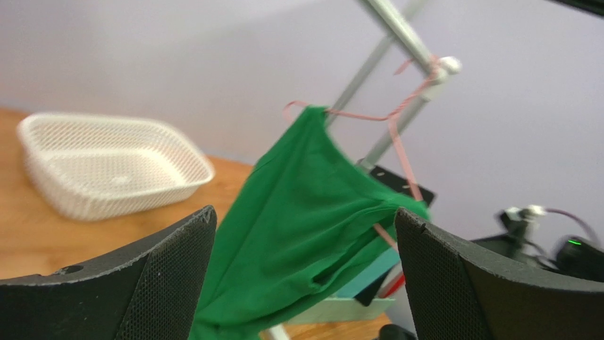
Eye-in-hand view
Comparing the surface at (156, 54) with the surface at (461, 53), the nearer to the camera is the surface at (156, 54).
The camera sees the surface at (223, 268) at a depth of 542 mm.
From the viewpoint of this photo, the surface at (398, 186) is 752 mm away.
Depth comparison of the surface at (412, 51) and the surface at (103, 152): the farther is the surface at (103, 152).
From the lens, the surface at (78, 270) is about 72 mm away.
